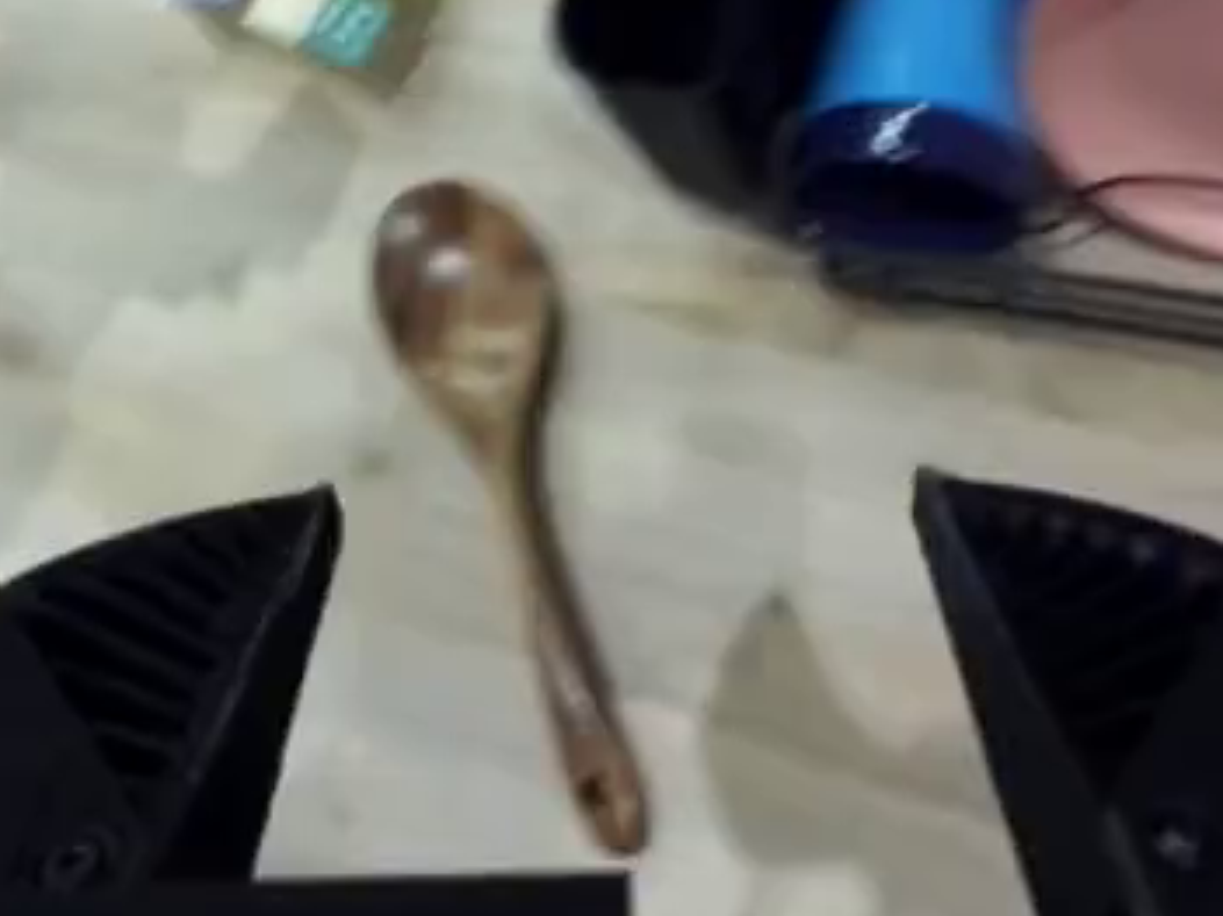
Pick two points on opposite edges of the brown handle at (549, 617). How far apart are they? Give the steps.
True size ~ 14.1 cm
Opposite edges: (500, 471), (627, 851)
Apparent size = sqrt((627 - 500)**2 + (851 - 471)**2) = 401 px
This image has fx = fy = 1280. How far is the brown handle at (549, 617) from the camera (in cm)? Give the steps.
Depth = focal length * true size / apparent size = 1280 * 14.1 / 401 = 45.0 cm
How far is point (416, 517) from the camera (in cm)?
49.0
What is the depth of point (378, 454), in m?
0.500
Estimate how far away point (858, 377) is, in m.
0.463
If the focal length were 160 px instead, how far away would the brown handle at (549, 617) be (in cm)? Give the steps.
Depth = focal length * true size / apparent size = 160 * 14.1 / 401 = 5.6 cm
